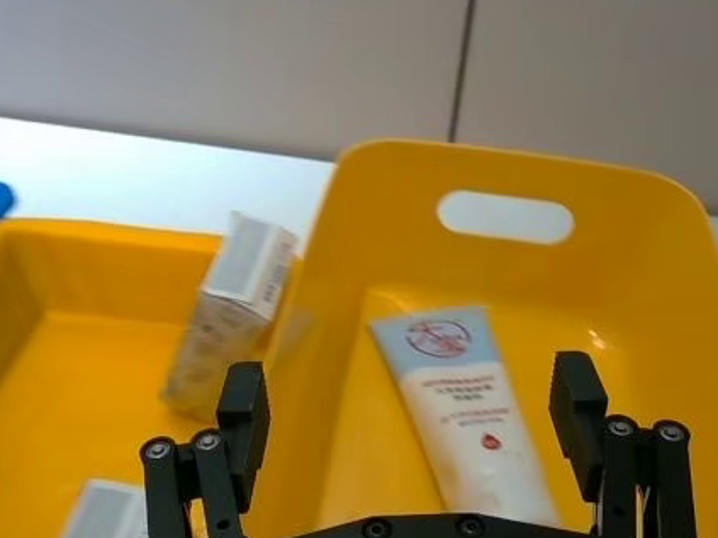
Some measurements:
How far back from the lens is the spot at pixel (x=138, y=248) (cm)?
36.9 cm.
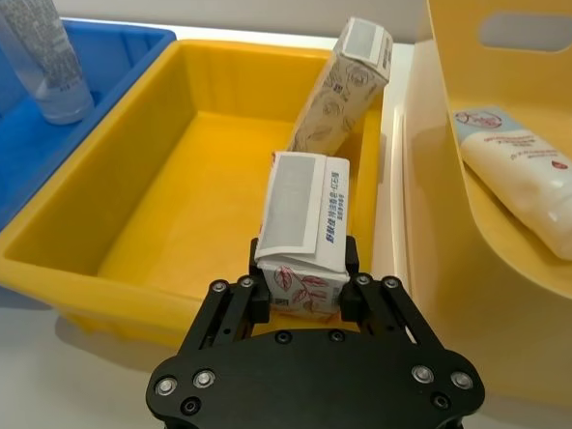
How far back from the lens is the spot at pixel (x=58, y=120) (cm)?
32.0 cm.
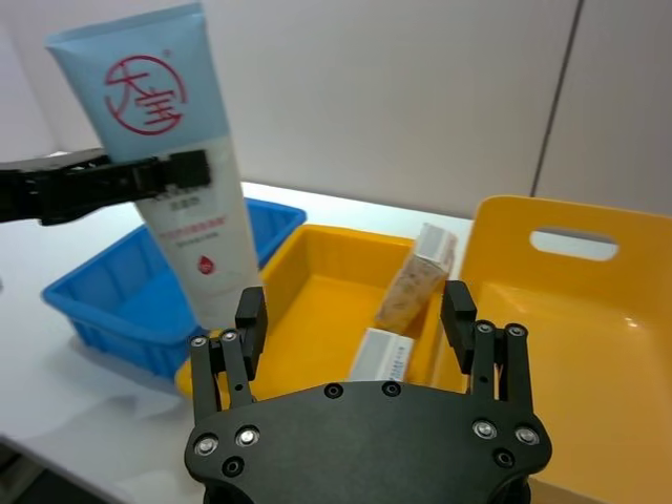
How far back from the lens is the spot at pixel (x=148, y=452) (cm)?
33.6 cm.
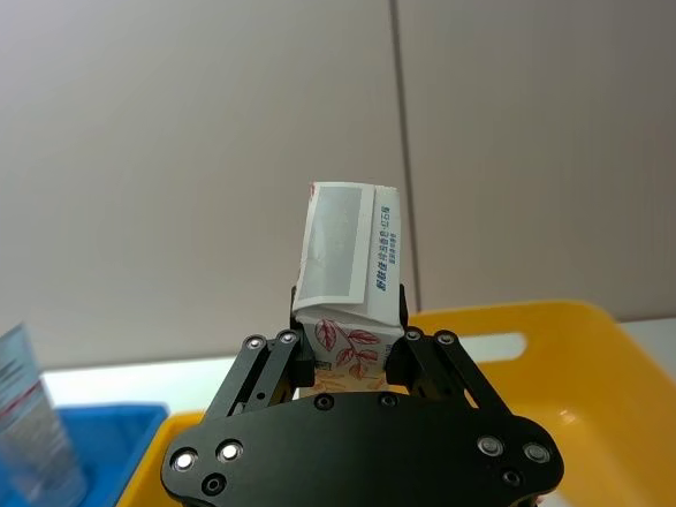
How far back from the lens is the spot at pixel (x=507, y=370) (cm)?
41.0 cm.
